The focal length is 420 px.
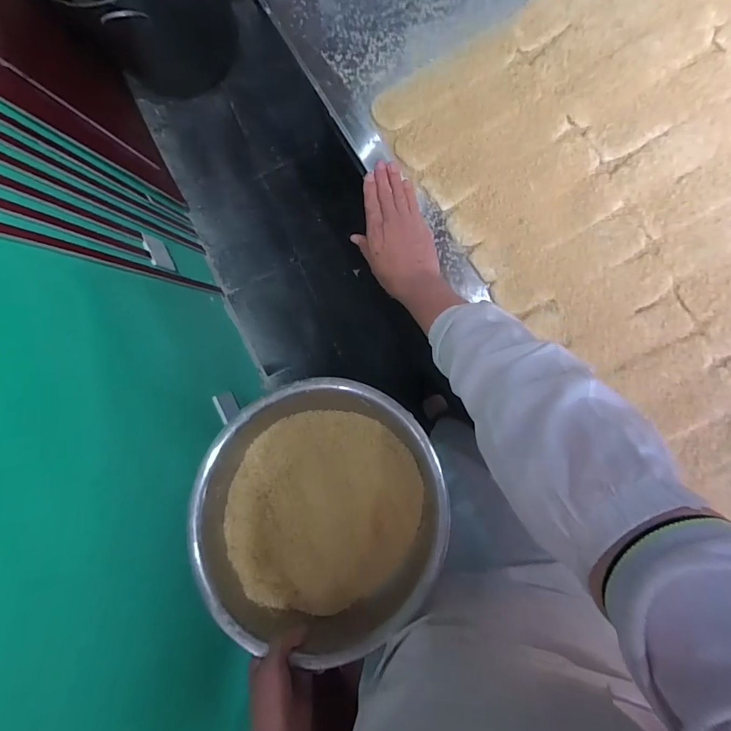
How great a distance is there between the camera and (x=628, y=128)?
50.6 cm

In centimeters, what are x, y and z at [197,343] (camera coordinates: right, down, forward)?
(-41.6, -5.7, 105.5)

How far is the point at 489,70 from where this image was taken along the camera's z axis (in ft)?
1.698

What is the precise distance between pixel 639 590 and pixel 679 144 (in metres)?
0.552

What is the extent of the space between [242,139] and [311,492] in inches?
49.38

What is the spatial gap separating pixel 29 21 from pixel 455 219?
4.627ft

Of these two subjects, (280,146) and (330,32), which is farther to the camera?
(280,146)

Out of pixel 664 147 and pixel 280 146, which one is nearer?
pixel 664 147

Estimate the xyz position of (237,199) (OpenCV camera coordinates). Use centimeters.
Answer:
(-42.9, -55.8, 140.3)

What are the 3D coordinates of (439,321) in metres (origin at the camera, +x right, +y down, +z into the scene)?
(0.080, -0.048, 0.451)

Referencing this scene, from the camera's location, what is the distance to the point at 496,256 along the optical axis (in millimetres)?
533

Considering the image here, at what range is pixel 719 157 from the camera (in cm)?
50.2

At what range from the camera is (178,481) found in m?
0.714

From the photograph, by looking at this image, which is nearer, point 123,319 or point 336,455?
point 336,455

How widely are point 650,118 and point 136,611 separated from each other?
3.018ft

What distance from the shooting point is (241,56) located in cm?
131.6

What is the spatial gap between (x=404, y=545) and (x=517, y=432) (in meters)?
0.335

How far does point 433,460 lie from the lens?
1.764 ft

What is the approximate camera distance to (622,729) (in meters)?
0.220

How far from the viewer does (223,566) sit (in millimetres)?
568

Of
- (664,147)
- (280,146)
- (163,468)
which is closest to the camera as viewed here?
(664,147)

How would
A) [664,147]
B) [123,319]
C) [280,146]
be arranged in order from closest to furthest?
[664,147]
[123,319]
[280,146]

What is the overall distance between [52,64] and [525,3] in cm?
138.6
